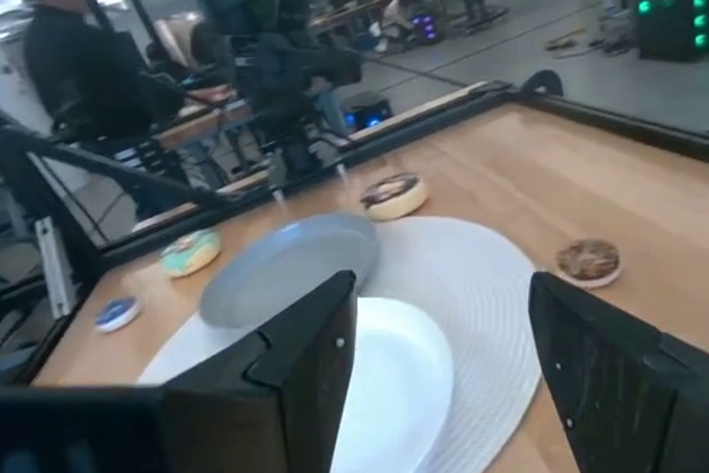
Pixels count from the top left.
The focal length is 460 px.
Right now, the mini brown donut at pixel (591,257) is 27.9 centimetres from the gripper tips.
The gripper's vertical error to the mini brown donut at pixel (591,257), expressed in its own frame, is 9.5 centimetres down.
